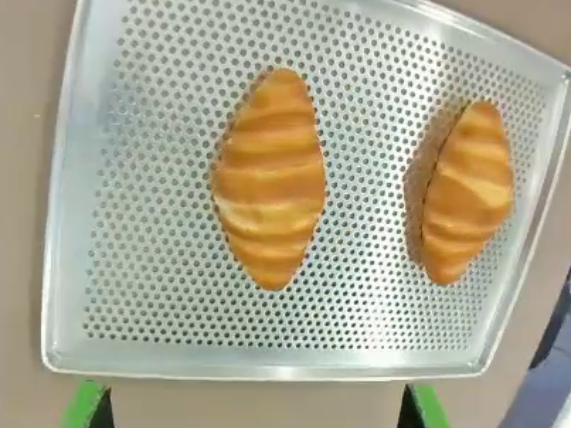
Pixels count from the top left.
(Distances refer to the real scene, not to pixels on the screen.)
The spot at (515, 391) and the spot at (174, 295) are 15.9 in apart.
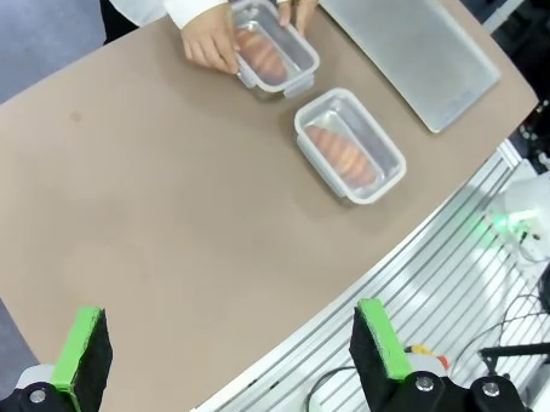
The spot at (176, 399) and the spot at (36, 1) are 71.8 in apart.
